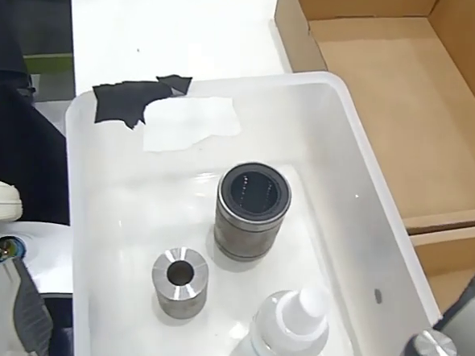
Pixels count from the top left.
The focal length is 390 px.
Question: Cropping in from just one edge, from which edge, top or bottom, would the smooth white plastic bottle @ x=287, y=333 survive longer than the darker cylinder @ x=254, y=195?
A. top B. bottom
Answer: A

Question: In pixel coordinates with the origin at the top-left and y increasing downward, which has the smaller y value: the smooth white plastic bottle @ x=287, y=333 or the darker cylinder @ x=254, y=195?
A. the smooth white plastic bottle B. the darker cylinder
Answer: B

